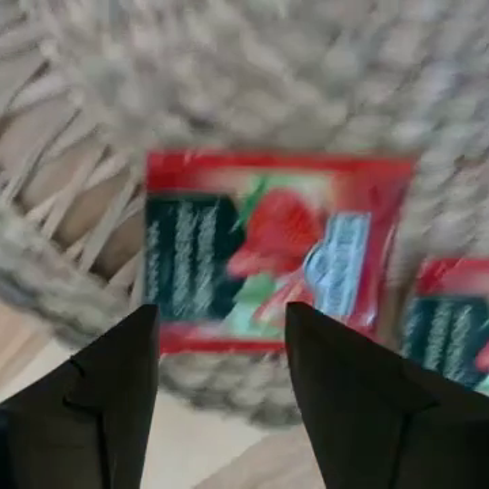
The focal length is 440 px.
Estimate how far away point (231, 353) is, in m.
0.151
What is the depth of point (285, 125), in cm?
12.4
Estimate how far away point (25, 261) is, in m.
0.145
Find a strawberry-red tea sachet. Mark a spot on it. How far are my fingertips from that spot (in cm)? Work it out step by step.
Where the fingertips would meet: at (225, 326), depth: about 11.0 cm
Strawberry-red tea sachet: at (270, 223), depth: about 13.3 cm
Ahead = object depth - fingertip depth = 13.3 - 11.0 = 2.3 cm
Right of the fingertips: about 1.6 cm
Down from the fingertips: about -2.7 cm
Distance = sqrt(ahead^2 + right^2 + down^2) = sqrt(2.3^2 + 1.6^2 + (-2.7)^2) = 3.9 cm
